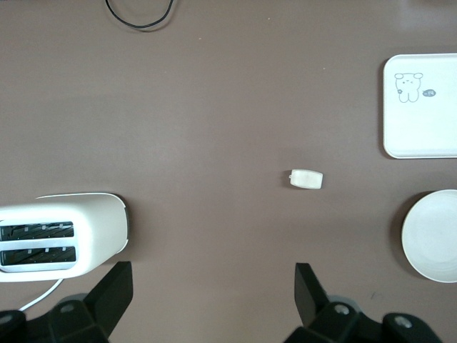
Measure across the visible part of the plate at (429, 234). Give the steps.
True size ≈ 18.2 cm
Edges: (429, 194), (429, 278)
Size in the image = 278 − 194 = 84 px
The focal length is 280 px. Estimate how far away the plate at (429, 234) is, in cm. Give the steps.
Distance from the camera = focal length × true size ÷ size in the image = 280 × 18.2 ÷ 84 = 60.7 cm
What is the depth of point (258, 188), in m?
0.609
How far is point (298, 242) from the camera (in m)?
0.613
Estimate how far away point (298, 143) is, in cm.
60.5
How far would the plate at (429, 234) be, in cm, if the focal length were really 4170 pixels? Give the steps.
Distance from the camera = focal length × true size ÷ size in the image = 4170 × 18.2 ÷ 84 = 903.5 cm
